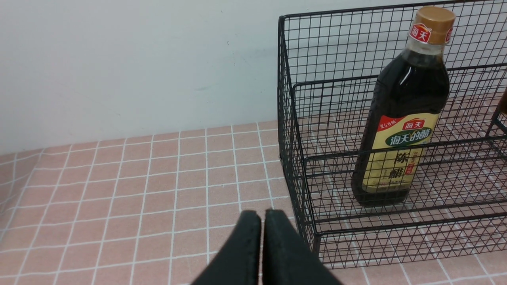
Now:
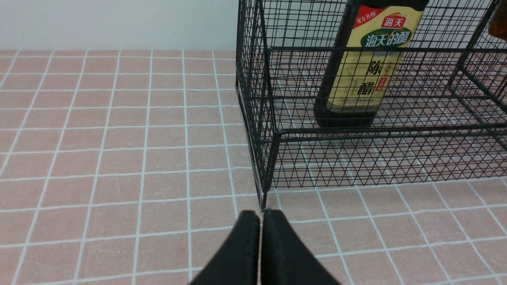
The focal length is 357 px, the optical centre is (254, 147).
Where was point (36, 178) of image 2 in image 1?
[125, 263]
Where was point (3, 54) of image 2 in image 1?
[87, 145]
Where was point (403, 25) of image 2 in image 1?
[423, 125]
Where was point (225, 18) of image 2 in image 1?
[267, 96]
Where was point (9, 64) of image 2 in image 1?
[92, 155]
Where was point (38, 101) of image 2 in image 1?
[118, 190]
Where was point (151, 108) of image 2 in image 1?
[210, 187]
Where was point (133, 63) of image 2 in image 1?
[191, 143]
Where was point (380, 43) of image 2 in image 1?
[403, 141]
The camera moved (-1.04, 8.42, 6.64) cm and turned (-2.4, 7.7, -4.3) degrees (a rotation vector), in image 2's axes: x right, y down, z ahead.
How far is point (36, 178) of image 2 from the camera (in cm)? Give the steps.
Match in image 1: (125, 263)
Lens distortion: small
Without the rotation = (125, 263) rotated by (2.4, -7.7, 4.3) degrees = (61, 241)
Shift in y = 241 - 178 = 63 px
Pixels from centre = 241 - 147 = 94 px
Depth = (focal length × move down - pixels from centre × move ahead) / shift = (357 × 8.42 - 94 × 6.64) / 63 = (3005.94 - 624.16) / 63 = 2381.78 / 63 = 37.8 cm
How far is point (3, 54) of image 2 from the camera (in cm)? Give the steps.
Match in image 1: (87, 145)
Lens distortion: small
Without the rotation = (87, 145) rotated by (2.4, -7.7, 4.3) degrees = (25, 114)
Shift in y = 114 - 54 = 60 px
Pixels from centre = 114 - 147 = -33 px
Depth = (focal length × move down - pixels from centre × move ahead) / shift = (357 × 8.42 - (-33) × 6.64) / 60 = (3005.94 - (-219.12)) / 60 = 3225.06 / 60 = 53.8 cm
